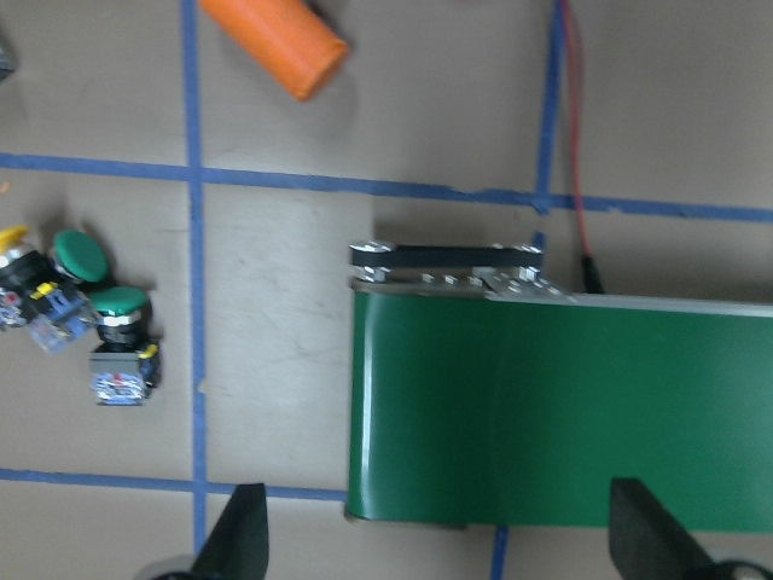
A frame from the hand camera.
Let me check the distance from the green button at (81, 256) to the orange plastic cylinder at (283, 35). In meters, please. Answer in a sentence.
The vector from the green button at (81, 256) to the orange plastic cylinder at (283, 35) has a length of 0.187 m.

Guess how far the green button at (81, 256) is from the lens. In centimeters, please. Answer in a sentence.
Along the camera's viewing axis, the green button at (81, 256) is 35.5 cm out.

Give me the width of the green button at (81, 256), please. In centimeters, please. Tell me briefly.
Edge to edge, the green button at (81, 256) spans 3.8 cm.

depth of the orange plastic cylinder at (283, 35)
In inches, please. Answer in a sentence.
The orange plastic cylinder at (283, 35) sits 12.6 in from the camera.

